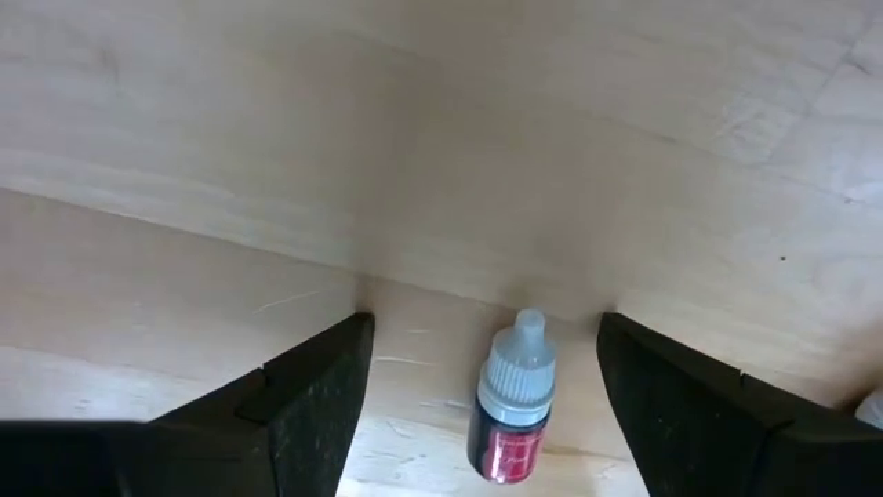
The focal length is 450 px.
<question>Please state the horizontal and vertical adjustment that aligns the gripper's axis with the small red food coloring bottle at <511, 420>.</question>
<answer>4 millimetres right, then 12 millimetres down</answer>
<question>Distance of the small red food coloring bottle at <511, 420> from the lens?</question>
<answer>About 97 millimetres</answer>
